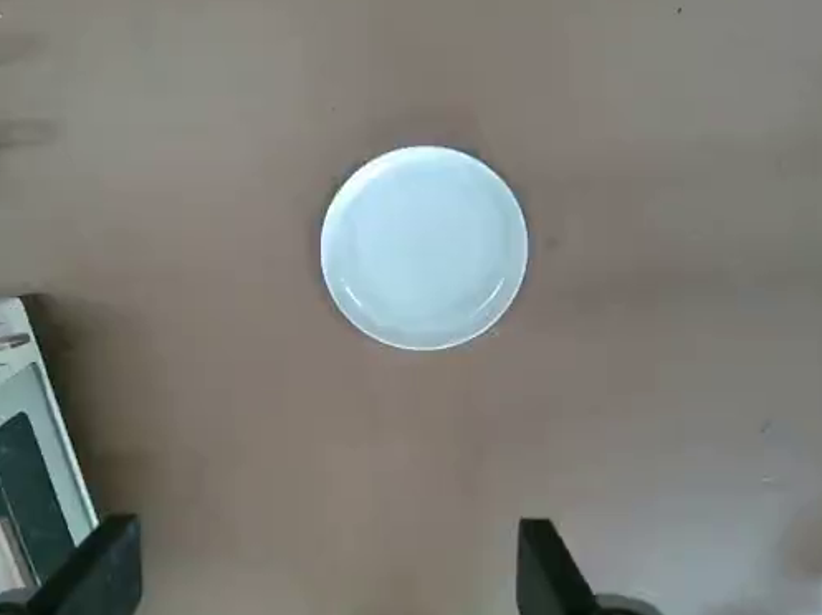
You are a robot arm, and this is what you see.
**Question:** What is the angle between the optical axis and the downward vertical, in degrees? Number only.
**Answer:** 15

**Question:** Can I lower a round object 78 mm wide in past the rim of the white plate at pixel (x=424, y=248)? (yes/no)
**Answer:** Yes.

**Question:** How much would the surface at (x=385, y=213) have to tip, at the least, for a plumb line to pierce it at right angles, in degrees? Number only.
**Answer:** 2

